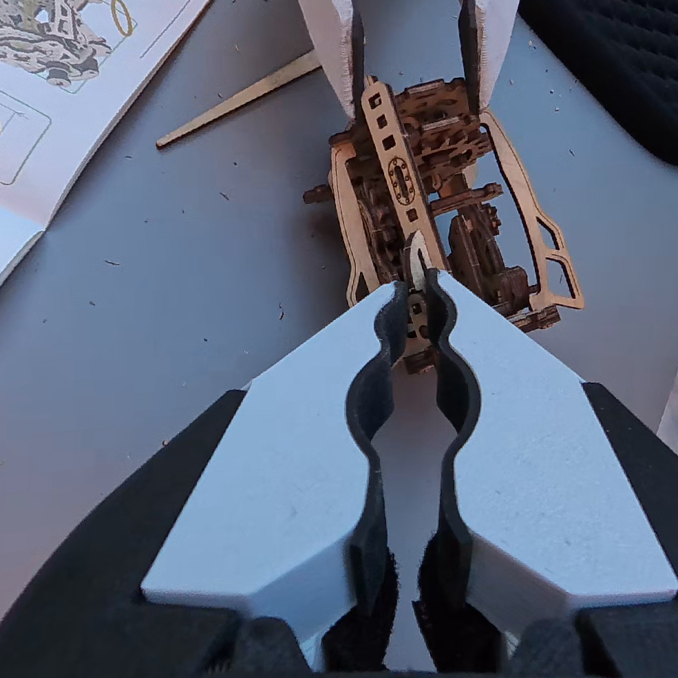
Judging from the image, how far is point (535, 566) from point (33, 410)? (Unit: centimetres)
Roughly 16 centimetres in a straight line.
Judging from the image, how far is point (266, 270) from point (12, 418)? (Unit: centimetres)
Roughly 9 centimetres in a straight line.
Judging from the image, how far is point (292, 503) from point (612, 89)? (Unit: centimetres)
Roughly 30 centimetres in a straight line.
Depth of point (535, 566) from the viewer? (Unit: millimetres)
Somewhere near 64 millimetres.
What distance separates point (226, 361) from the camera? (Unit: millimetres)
Roughly 202 millimetres.
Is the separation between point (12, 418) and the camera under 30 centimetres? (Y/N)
Y
